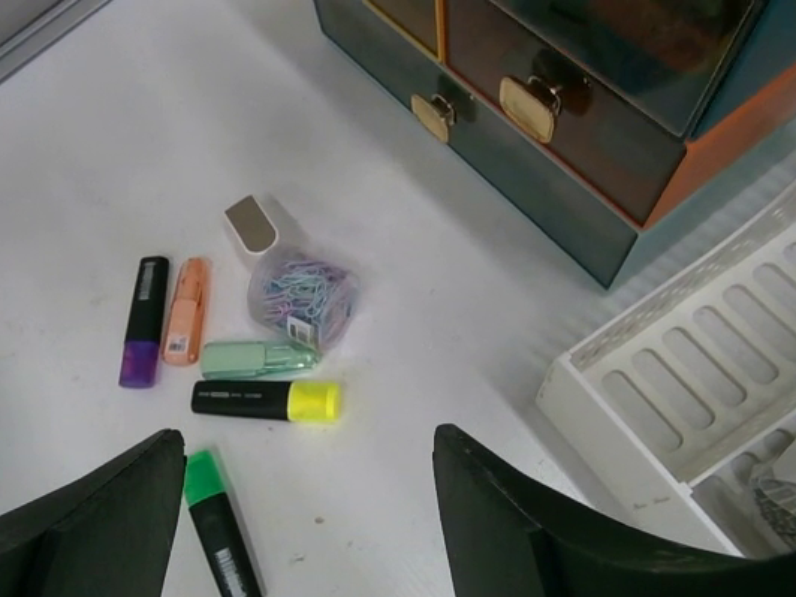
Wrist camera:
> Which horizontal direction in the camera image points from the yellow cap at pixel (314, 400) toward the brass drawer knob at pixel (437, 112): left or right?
right
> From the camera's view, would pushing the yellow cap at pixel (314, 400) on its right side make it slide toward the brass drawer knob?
no
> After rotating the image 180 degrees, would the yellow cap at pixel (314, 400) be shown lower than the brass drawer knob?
no
